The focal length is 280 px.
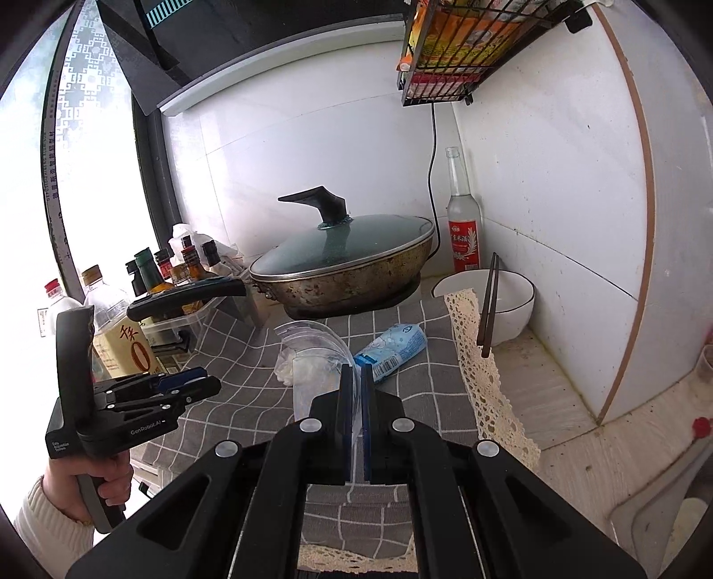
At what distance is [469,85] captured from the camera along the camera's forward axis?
1.002 feet

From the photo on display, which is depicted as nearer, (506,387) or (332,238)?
(506,387)

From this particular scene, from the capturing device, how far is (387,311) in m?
0.353

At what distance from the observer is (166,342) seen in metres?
0.372

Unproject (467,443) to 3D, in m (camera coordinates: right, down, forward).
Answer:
(0.082, 0.106, 0.168)

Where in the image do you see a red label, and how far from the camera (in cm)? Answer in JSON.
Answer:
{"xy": [464, 227], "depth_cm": 48.7}

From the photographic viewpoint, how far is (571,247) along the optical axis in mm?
221

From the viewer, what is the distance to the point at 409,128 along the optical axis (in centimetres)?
49.0

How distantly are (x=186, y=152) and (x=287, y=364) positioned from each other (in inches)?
24.93

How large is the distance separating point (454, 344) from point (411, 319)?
73 mm

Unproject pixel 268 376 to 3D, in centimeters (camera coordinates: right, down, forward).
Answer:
(-11.0, 9.7, 32.4)

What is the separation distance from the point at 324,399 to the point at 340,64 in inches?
25.73

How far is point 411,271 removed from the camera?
362 mm

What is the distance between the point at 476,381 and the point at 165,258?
1.757ft

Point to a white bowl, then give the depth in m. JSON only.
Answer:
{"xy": [513, 296], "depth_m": 0.362}

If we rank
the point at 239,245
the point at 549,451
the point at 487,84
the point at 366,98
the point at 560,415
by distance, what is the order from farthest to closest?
the point at 239,245 → the point at 366,98 → the point at 487,84 → the point at 560,415 → the point at 549,451

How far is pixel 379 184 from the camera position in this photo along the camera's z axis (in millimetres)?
550

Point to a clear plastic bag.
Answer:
[319, 356]

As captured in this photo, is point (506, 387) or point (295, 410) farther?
point (506, 387)

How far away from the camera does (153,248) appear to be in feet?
1.905
